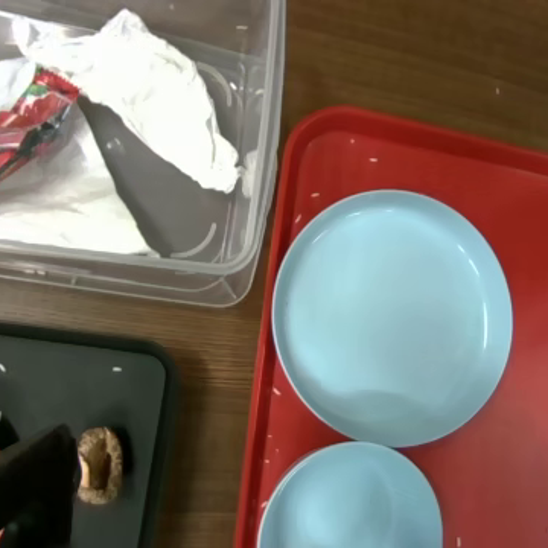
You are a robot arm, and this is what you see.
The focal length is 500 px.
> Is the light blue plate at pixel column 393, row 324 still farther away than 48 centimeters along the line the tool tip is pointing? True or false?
false
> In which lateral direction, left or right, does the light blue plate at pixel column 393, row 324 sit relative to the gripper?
Hmm, right.
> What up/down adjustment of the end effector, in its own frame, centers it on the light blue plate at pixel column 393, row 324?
The gripper should go 12.5 centimeters down.
